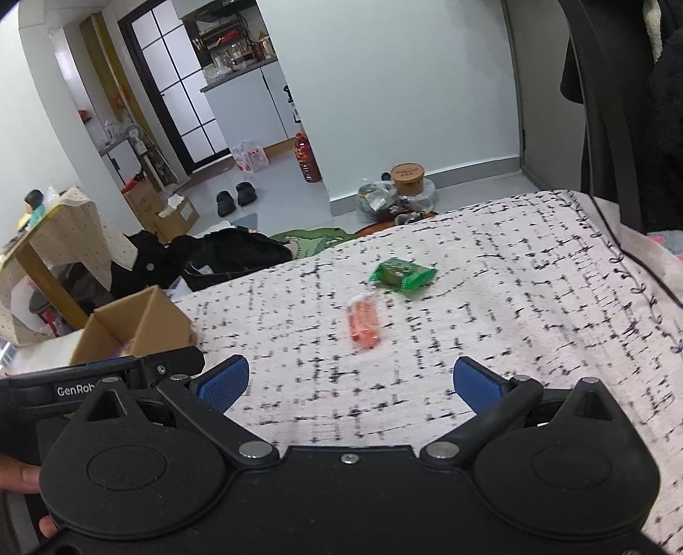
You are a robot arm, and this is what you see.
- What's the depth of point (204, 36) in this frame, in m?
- Looks like 1.932 m.
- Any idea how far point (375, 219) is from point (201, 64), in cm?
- Around 237.7 cm, point to point.
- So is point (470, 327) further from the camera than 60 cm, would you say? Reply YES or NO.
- NO
